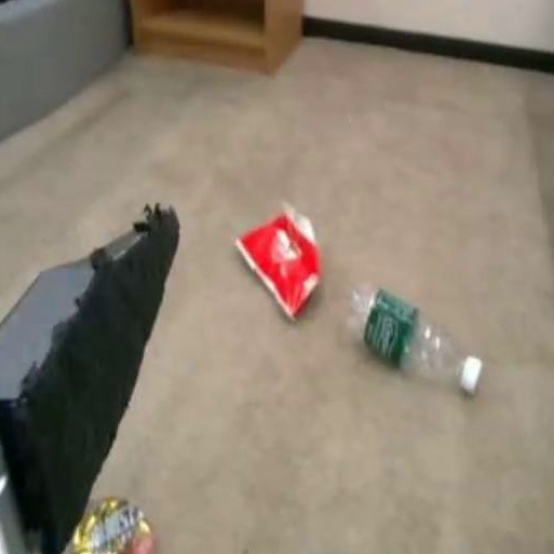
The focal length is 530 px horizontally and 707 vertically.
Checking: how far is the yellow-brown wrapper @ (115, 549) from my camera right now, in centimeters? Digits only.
47.2
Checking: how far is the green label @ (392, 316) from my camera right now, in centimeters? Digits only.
65.9
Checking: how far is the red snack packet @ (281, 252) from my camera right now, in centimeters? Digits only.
77.4
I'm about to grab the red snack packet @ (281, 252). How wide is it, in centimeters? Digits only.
8.7
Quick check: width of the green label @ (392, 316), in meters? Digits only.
0.058
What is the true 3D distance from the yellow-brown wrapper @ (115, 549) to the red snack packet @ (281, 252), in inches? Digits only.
14.7
